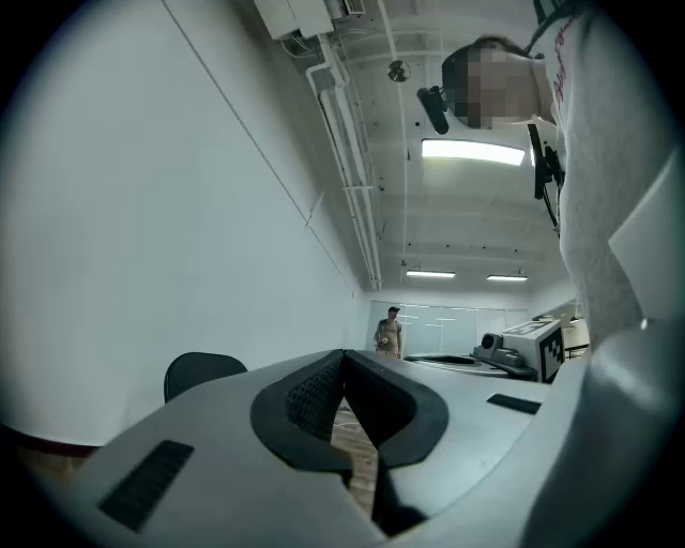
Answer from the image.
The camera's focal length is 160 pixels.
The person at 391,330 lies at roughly 3.08 m from the camera.
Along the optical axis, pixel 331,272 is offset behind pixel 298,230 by 0.88 m.
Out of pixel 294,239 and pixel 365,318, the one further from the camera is pixel 365,318.
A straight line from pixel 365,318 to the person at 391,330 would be 1.51 m long.
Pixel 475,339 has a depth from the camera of 3.57 m.
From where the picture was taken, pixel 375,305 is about 4.70 m away.
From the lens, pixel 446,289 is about 4.28 m away.
